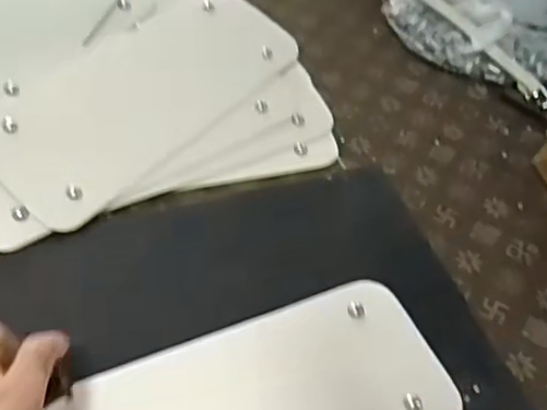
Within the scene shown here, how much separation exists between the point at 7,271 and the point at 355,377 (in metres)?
0.27

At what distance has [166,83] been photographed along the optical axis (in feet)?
2.00

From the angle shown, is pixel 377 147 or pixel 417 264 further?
pixel 377 147

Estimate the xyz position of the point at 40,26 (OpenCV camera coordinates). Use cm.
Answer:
(-21.3, -16.3, 61.4)

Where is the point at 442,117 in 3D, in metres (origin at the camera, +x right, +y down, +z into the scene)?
(0.160, -0.083, 0.647)

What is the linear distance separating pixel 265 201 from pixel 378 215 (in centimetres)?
9.3

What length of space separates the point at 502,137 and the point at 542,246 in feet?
0.41

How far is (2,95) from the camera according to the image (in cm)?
56.0

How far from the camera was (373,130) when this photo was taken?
631 millimetres

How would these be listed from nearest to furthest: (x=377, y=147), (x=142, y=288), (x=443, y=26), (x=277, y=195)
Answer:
1. (x=142, y=288)
2. (x=277, y=195)
3. (x=377, y=147)
4. (x=443, y=26)

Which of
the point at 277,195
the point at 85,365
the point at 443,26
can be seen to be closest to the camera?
the point at 85,365

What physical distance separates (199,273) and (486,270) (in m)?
0.23

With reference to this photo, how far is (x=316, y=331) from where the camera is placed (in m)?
0.49

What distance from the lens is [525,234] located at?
0.57m

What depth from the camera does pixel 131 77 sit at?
0.61 metres

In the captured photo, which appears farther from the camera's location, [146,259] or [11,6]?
[11,6]

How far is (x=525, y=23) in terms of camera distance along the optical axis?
2.346 feet

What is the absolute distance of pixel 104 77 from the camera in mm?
601

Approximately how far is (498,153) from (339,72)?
0.567 feet

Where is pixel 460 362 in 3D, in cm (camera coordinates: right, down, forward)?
(13.3, 11.2, 48.4)

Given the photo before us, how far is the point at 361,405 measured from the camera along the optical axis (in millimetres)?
460

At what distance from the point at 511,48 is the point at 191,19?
1.054ft

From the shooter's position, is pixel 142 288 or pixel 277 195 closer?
pixel 142 288
